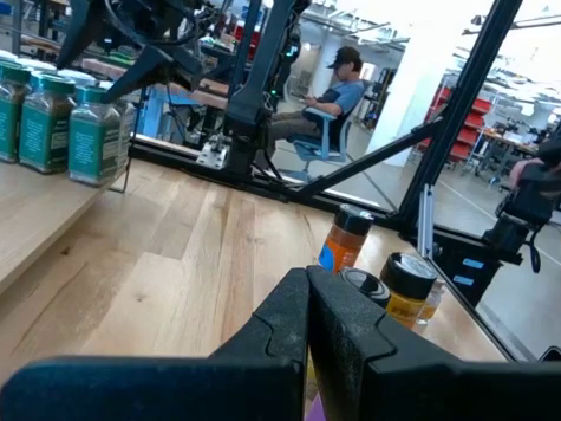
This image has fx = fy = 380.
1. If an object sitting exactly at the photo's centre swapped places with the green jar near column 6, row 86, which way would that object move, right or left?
left
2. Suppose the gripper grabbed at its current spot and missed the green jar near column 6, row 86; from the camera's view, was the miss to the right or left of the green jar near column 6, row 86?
right
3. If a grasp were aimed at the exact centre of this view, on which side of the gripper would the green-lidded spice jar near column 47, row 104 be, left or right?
left
